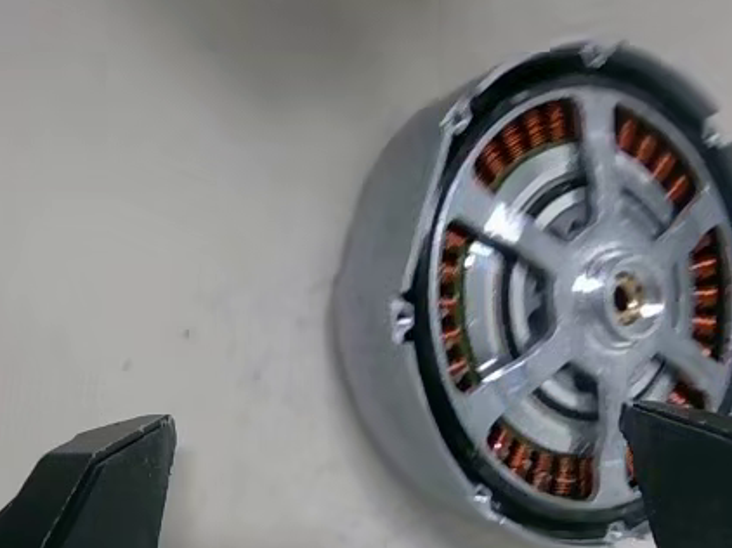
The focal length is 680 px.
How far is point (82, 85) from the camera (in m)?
0.114
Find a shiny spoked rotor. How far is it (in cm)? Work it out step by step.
Pixel: (580, 280)
Opposite edges: (578, 78), (578, 514)
Apparent span = 514 − 78 = 436 px
Physical span ≈ 8.3 cm
Distance = focal length × physical span ÷ apparent span = 680 × 8.3 ÷ 436 = 12.9 cm
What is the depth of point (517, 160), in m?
0.124
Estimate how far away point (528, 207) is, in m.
0.128
